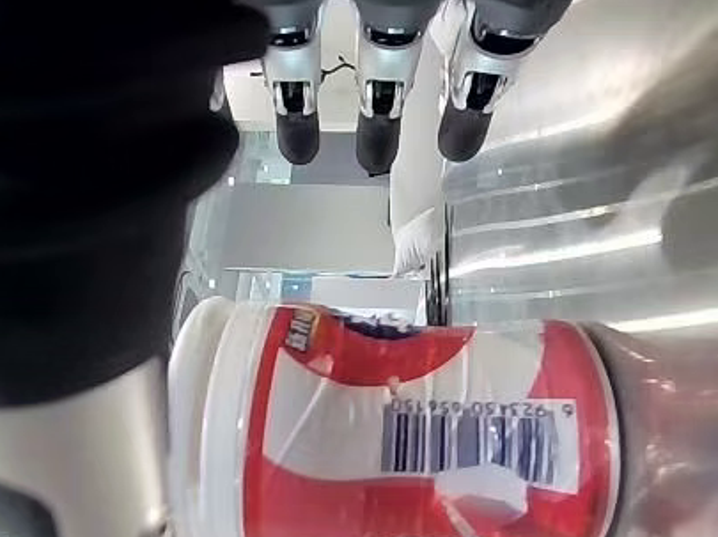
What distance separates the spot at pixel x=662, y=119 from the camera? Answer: 12.9 centimetres
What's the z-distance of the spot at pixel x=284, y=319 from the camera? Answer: 10.5 centimetres
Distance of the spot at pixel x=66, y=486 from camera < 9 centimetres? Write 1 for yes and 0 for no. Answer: 1
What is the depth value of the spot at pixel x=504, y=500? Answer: 9.5 centimetres
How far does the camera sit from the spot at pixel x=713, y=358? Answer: 9.8 centimetres
